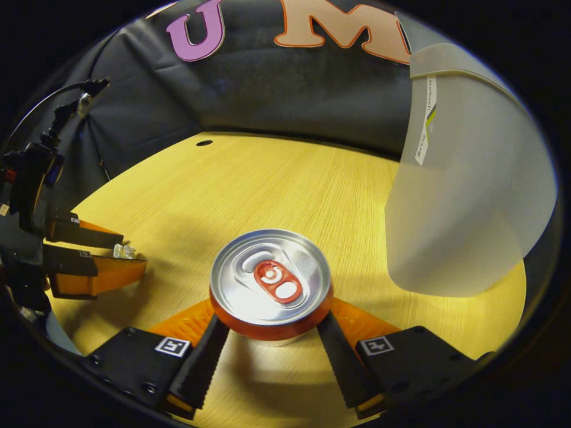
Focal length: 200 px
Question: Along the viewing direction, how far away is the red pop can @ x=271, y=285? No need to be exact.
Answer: Roughly 9 centimetres.

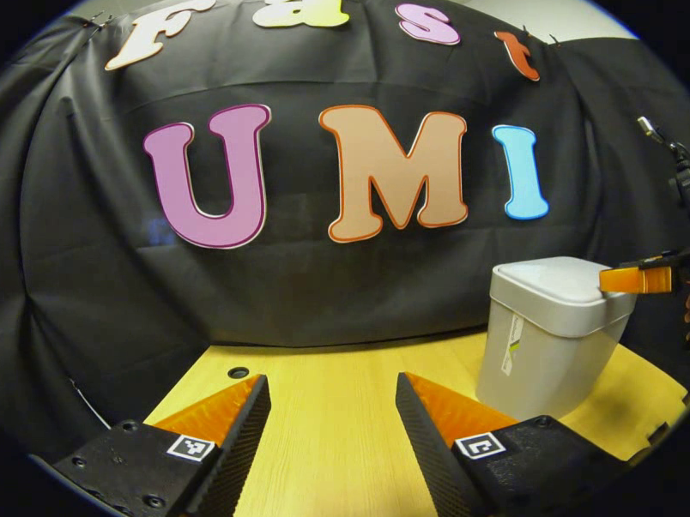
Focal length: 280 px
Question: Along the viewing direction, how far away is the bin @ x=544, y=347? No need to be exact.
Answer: Roughly 25 centimetres.

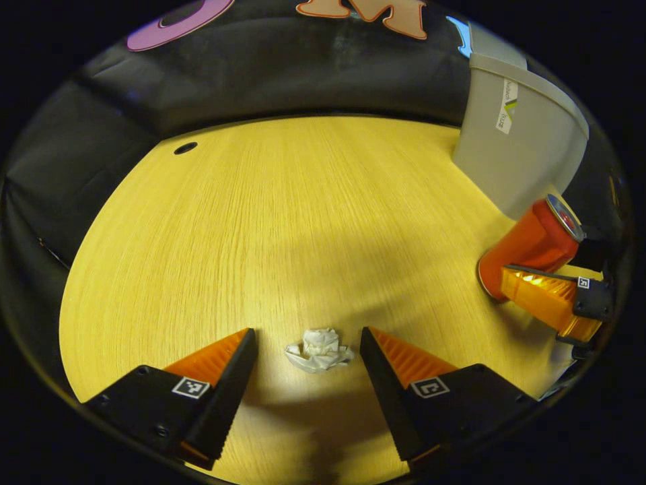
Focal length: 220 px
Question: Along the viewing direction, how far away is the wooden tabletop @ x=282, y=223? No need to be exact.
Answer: Roughly 20 centimetres.

